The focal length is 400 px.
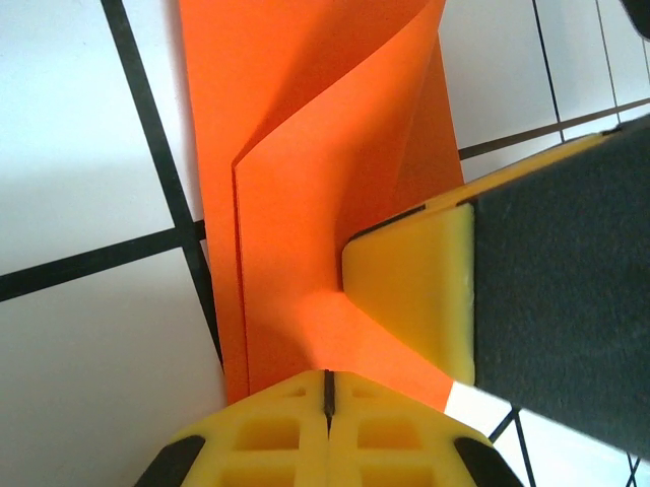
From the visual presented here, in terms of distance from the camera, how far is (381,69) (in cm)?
11.6

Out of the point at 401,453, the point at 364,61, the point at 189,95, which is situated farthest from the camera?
the point at 364,61

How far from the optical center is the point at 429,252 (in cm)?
7.7

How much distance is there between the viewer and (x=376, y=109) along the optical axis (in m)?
0.11

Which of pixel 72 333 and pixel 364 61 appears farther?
pixel 364 61

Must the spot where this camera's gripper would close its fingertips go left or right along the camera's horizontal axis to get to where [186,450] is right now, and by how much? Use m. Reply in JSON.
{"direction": "left", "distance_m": 0.022}

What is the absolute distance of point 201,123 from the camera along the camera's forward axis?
8.3 cm

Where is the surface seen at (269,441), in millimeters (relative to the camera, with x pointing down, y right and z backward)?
(36, -10, -74)

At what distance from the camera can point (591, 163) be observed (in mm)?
62

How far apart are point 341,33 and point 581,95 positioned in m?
0.18

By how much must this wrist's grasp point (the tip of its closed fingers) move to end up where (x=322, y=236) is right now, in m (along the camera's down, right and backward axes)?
(-0.036, -0.002, -0.007)

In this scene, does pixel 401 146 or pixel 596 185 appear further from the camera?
pixel 401 146

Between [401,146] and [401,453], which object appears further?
[401,146]

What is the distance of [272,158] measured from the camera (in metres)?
0.09

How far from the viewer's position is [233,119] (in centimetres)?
8.8

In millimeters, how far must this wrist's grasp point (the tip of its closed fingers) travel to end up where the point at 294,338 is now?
15

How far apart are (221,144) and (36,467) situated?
0.07 metres

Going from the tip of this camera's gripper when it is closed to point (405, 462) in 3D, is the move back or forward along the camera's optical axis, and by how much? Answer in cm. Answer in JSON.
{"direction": "back", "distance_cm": 3.5}

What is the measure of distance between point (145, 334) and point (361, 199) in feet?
0.21

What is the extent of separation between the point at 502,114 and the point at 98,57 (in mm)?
151

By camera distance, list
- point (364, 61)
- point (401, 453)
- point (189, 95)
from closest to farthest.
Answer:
1. point (401, 453)
2. point (189, 95)
3. point (364, 61)

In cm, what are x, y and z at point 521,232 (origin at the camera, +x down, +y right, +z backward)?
(-0.2, 3.3, -6.7)

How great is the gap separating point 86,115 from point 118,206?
0.02 metres

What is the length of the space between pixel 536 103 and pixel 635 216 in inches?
5.94

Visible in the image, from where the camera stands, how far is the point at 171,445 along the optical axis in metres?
0.06

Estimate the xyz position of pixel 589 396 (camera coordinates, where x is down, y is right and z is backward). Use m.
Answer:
(0.026, 0.046, -0.068)

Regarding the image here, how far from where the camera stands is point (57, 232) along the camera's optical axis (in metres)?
0.07
